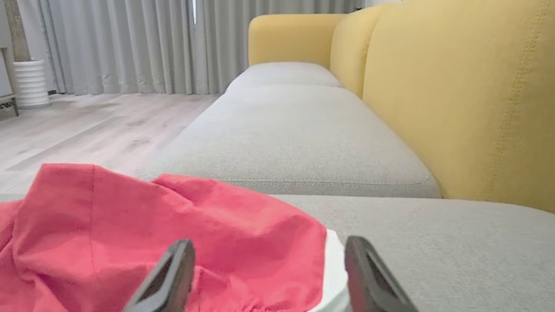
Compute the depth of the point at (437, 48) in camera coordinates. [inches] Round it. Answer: 33in
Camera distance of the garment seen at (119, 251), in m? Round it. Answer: 0.24m
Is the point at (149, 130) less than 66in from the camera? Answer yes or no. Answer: no
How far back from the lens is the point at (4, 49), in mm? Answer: 2687mm
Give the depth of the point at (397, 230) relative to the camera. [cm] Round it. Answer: 38cm
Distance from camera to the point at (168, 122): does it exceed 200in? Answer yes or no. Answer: no
